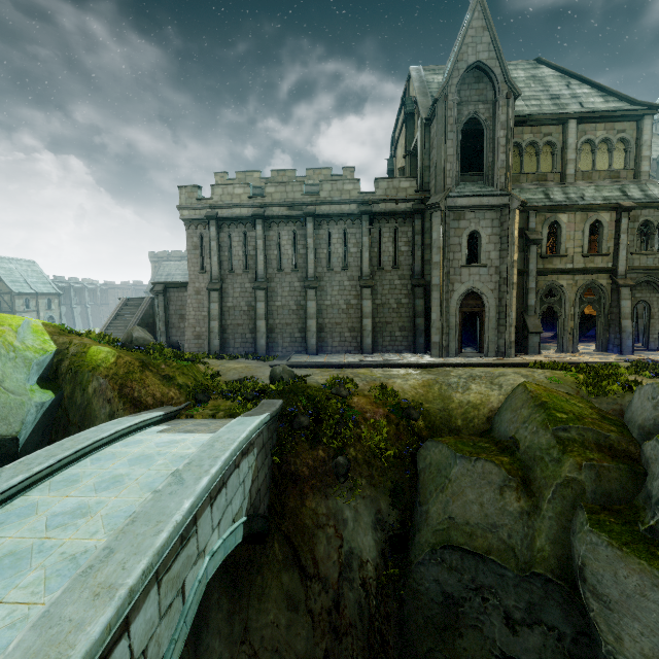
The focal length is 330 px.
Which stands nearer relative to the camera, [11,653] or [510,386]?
[11,653]

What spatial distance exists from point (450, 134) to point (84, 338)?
1988cm

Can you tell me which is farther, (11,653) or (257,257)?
(257,257)

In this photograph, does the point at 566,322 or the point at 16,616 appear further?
the point at 566,322

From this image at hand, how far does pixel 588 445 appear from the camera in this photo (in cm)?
849

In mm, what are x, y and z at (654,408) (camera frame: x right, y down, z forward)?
(8311, 2015, 8430)

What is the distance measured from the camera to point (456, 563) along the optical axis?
9078 millimetres

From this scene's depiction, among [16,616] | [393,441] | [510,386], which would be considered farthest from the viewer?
[510,386]

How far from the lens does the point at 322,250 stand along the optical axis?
2097 centimetres

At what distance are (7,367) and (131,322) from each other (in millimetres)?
24664

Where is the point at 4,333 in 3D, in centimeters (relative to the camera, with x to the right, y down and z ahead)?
(-956, 11, 970)

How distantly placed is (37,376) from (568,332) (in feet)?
81.2

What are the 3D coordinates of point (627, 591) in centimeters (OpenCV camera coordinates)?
(542, 477, 600)

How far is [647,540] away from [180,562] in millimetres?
8461

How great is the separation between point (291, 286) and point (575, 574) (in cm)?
1800

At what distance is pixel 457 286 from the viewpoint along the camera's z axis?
1858cm

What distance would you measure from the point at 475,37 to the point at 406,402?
19.3m

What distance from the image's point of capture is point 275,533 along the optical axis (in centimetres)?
961

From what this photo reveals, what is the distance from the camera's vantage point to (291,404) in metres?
11.9

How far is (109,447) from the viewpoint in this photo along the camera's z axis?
747 centimetres

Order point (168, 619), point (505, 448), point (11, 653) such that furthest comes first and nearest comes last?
point (505, 448)
point (168, 619)
point (11, 653)

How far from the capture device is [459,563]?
9.04 metres

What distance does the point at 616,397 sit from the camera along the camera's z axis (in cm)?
1118
